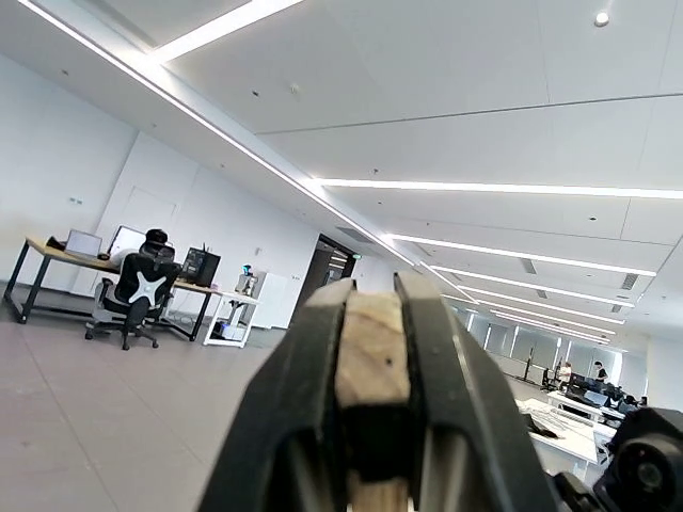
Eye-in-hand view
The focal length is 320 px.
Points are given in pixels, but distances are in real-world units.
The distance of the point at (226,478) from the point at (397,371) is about 3cm.
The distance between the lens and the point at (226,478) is 5cm.
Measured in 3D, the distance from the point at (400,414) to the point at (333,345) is 2cm.
